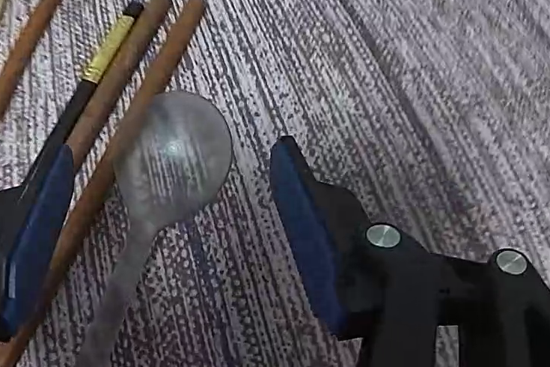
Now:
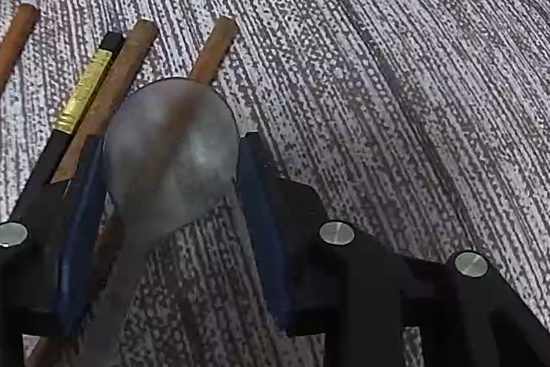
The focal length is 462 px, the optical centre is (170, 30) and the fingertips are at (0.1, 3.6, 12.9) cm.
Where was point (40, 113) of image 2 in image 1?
[67, 68]
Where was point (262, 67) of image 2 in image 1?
[260, 32]
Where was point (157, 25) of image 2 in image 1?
out of view
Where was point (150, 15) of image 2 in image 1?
out of view
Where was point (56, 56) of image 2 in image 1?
[82, 22]
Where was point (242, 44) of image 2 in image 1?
[243, 14]
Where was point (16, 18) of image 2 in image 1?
out of view
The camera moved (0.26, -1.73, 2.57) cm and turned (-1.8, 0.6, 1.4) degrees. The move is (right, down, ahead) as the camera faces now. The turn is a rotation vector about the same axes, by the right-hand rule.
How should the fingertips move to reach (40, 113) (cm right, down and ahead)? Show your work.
Same point in image 1: (67, 68)
Lens distortion: small
Without the rotation = (67, 68) rotated by (1.8, -0.6, -1.4) degrees = (63, 56)
Parallax in y = 56 - 113 = -57 px
Pixels from centre = 56 - 30 = 26 px
Depth = (focal length · move down - pixels from centre · move ahead) / parallax = (462 · (-1.73) - 26 · 2.57) / (-57) = (-799.26 - 66.82) / (-57) = -866.08 / (-57) = 15.2 cm
Right of the camera ≈ -4.5 cm
Down from the camera ≈ 2.9 cm
From the fingertips = (right, down, depth) - fingertips = (-4.5, 2.9, 15.2) - (0.1, 3.6, 12.9) = (-4.6, -0.7, 2.3) cm
Would the fingertips close on that exact spot? no
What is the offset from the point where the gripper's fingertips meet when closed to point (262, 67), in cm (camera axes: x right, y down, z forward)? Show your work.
Same point in image 1: (260, 32)
Lens distortion: small
Without the rotation = (260, 32) rotated by (1.8, -0.6, -1.4) degrees = (255, 15)
Parallax in y = 15 - 67 = -52 px
Pixels from centre = 15 - 30 = -15 px
Depth = (focal length · move down - pixels from centre · move ahead) / parallax = (462 · (-1.73) - (-15) · 2.57) / (-52) = (-799.26 - (-38.55)) / (-52) = -760.71 / (-52) = 14.6 cm
Right of the camera = (x - centre x) · depth / focal length = (262 - 170) · 14.6 / 462 = 2.9 cm
Down from the camera = (y - centre y) · depth / focal length = (67 - 30) · 14.6 / 462 = 1.2 cm
From the fingertips = (right, down, depth) - fingertips = (2.9, 1.2, 14.6) - (0.1, 3.6, 12.9) = (2.8, -2.4, 1.7) cm
Would the fingertips close on that exact spot? no
